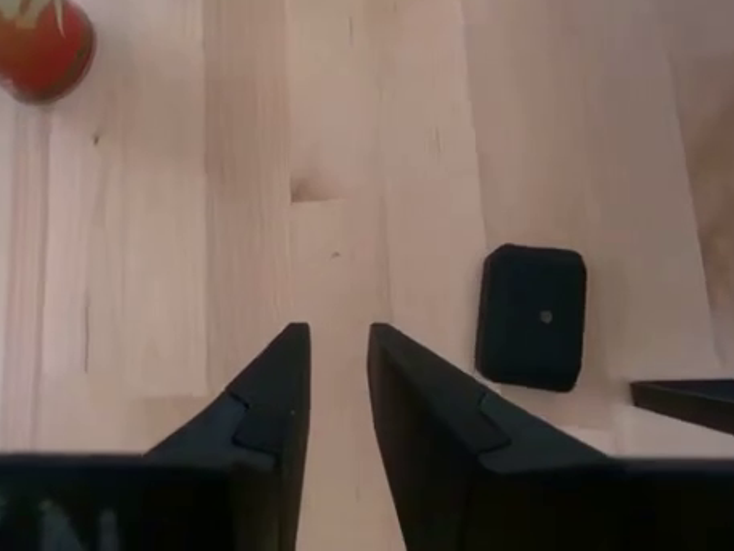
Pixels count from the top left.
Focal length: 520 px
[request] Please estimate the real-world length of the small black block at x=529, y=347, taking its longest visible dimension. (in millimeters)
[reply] Estimated 60mm.
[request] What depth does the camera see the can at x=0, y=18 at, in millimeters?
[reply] Depth: 243mm.
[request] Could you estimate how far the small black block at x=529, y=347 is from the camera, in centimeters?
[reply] 22.0cm from the camera.
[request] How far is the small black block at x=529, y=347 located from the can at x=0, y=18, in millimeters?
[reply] It's about 286mm.
